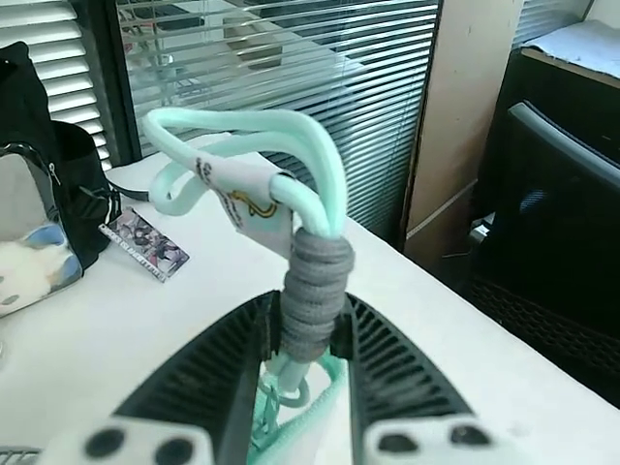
If a hand at the photo's centre reaches for the small printed card seen at <139, 237>, does it go right or left?
[A] left [B] right
=> [A]
If this photo were rotated a quarter turn counterclockwise, would the white tag seen at <239, 183> end up below or above the small printed card seen at <139, 237>?
[A] above [B] below
=> [A]
When painting this scene from back to front, would the small printed card seen at <139, 237> be painted after the white tag seen at <239, 183>?
[A] no [B] yes
=> [A]
